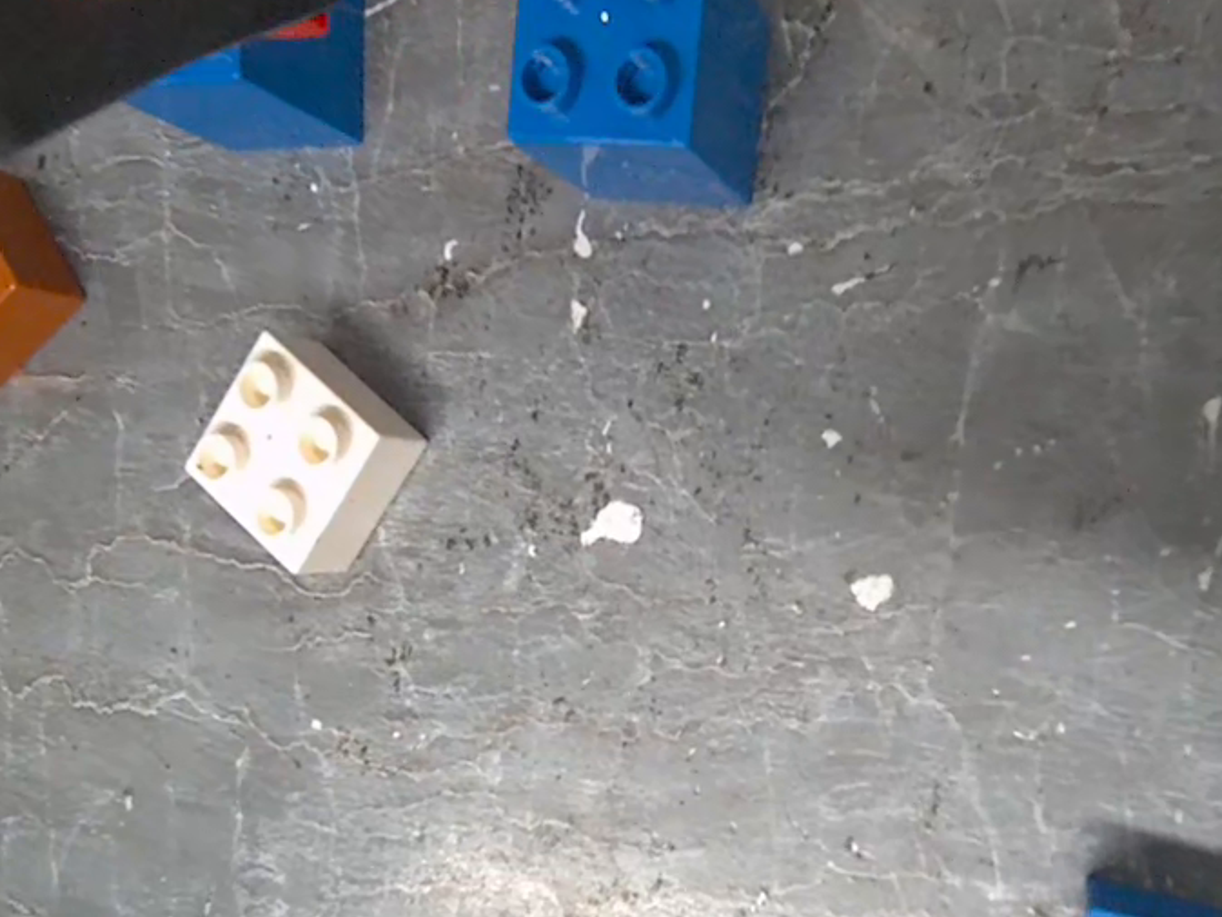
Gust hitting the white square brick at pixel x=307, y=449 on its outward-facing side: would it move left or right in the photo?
right
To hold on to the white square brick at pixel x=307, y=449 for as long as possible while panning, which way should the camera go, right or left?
left
